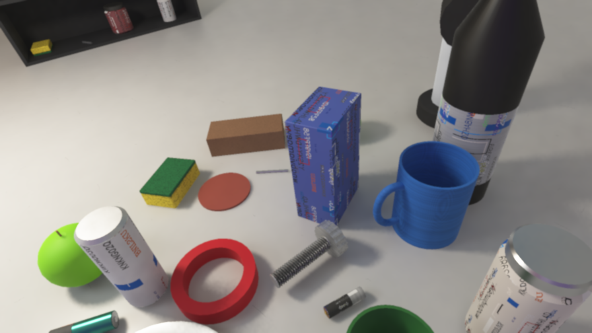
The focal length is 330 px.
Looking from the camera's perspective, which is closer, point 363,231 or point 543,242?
point 543,242

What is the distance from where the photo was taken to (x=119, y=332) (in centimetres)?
39.0

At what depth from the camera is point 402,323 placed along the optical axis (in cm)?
30.0

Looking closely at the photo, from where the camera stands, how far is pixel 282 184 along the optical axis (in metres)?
0.555

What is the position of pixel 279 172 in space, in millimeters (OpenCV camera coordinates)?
(-30, 10, 578)

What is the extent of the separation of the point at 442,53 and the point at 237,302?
517 millimetres

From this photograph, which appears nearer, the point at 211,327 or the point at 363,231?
the point at 211,327

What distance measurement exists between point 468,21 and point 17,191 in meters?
0.775

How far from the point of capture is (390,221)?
1.431 feet

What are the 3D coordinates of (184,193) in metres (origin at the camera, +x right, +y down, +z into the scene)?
(-0.187, 0.046, 0.554)

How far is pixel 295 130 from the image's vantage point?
0.390 meters

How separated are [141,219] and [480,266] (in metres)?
0.491

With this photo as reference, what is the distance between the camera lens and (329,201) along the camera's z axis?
17.35 inches

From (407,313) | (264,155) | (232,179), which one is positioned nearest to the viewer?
(407,313)

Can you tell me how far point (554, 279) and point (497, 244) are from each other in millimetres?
208

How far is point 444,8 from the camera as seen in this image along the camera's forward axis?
0.511m

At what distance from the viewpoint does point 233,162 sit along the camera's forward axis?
0.613m

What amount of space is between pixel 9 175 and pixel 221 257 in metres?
0.517

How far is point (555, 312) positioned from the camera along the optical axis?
9.79 inches

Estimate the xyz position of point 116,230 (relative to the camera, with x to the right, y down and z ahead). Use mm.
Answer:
(-182, 65, 335)

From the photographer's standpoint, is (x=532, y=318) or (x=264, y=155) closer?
(x=532, y=318)

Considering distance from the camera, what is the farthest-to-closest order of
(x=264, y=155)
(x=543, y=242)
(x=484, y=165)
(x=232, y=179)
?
(x=264, y=155), (x=232, y=179), (x=484, y=165), (x=543, y=242)

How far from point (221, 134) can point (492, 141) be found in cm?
43.6
